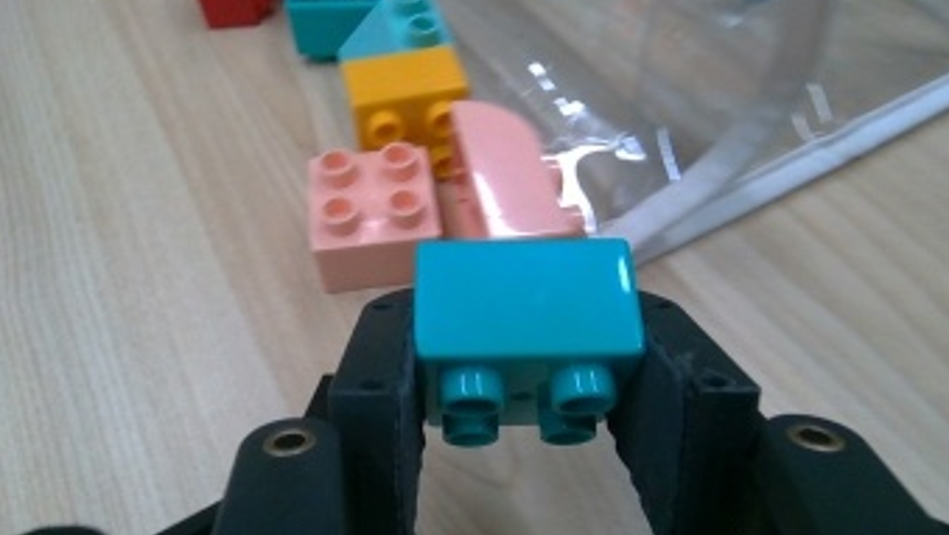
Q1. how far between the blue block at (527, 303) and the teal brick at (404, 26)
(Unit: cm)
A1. 13.0 cm

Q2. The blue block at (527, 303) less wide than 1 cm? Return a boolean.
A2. false

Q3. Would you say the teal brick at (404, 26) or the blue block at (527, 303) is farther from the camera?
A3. the teal brick

